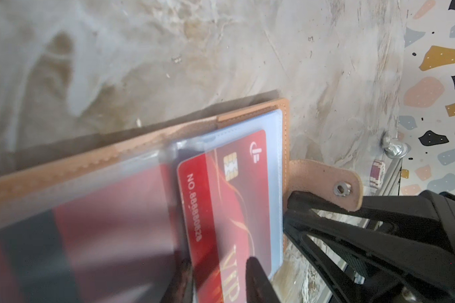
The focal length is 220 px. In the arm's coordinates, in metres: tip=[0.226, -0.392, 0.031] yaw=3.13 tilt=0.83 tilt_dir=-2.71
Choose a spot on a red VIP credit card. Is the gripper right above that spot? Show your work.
Red VIP credit card: at (224, 176)
Spot straight below the gripper: (214, 266)
Error right in the picture ≈ 0.006 m
Error up in the picture ≈ 0.037 m
Picture right, in the arm's axes = (cos(yaw), sin(yaw)) = (cos(3.13), sin(3.13)) = (-1.000, 0.012)
Picture up, in the arm's axes = (-sin(yaw), cos(yaw)) = (-0.012, -1.000)
Move = error right · picture right + error up · picture up = 0.006 · (-1.000, 0.012) + 0.037 · (-0.012, -1.000) = (-0.006, -0.037) m
Target = tip + move = (0.226, -0.392) + (-0.006, -0.037) = (0.220, -0.429) m
Distance to move = √((-0.006)² + (-0.037)²) = 0.037 m
Lined up (within 0.02 m)? 0.037 ≥ 0.02, so no
